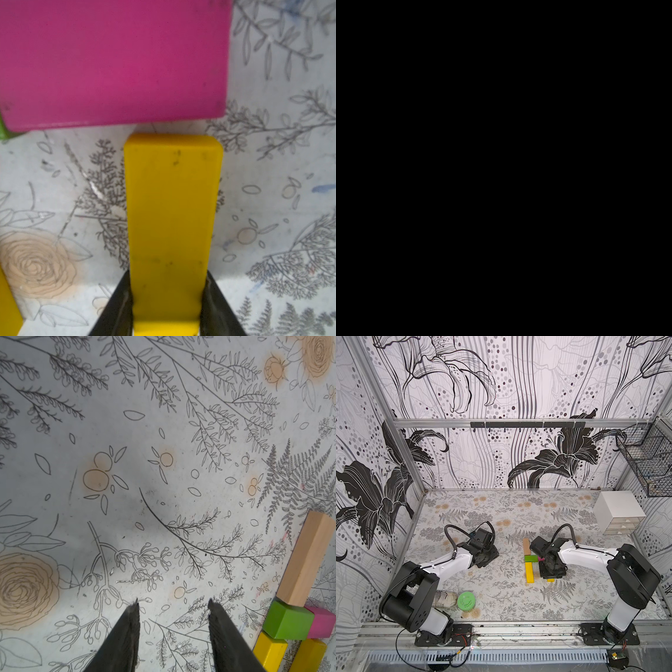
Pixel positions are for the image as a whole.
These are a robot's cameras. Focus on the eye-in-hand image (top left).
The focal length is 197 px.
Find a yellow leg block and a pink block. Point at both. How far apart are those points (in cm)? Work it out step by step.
Yellow leg block: pixel (171, 205), depth ≈ 6.5 cm
Pink block: pixel (101, 60), depth ≈ 5.0 cm
Gap across the image ≈ 4.1 cm
Depth gap = 6.5 − 5.0 = 1.5 cm
Total distance = √(gap across the image² + depth gap²) = √(4.1² + 1.5²) = 4.4 cm
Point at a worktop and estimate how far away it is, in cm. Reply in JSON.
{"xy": [314, 163], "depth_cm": 7.9}
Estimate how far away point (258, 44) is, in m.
0.063
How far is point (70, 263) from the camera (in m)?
0.090
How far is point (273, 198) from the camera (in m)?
0.084
